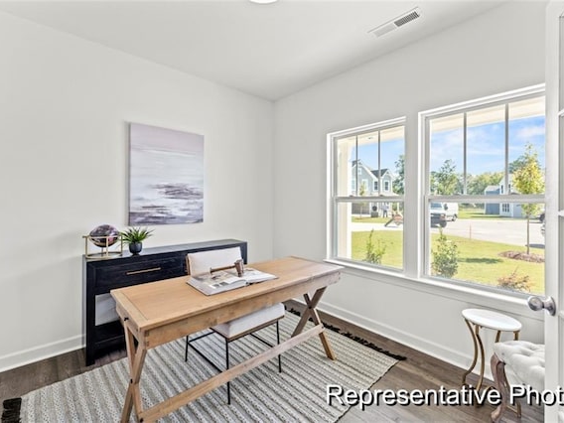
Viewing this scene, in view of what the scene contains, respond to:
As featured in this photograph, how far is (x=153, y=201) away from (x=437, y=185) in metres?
2.81

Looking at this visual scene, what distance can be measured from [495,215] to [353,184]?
1.41 metres

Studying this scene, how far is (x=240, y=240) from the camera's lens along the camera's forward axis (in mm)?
3633

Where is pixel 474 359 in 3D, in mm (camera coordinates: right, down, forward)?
(1367, 1058, 1979)

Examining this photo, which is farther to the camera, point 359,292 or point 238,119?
point 238,119

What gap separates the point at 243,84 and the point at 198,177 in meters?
1.33

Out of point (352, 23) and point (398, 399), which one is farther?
point (352, 23)

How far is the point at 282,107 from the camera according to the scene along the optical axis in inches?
154

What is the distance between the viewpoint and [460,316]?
2.26 m

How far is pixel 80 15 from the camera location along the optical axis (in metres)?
2.12

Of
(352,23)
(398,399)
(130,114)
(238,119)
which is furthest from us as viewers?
(238,119)

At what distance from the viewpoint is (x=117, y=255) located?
2.41 meters

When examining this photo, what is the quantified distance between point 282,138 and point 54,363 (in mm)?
3439

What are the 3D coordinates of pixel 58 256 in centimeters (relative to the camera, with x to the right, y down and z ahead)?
(-195, 39, 232)

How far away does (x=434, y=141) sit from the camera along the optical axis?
255 cm

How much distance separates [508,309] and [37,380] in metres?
3.50

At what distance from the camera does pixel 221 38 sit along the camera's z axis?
2426mm

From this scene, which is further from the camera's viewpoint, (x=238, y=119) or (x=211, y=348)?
(x=238, y=119)

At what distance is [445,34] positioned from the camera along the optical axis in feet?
7.66

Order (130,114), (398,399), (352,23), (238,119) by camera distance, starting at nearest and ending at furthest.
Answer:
1. (398,399)
2. (352,23)
3. (130,114)
4. (238,119)

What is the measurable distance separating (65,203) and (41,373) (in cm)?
136

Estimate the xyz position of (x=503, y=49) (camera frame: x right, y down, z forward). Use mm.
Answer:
(1630, -1195, 2048)

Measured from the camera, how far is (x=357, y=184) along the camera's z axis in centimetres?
325
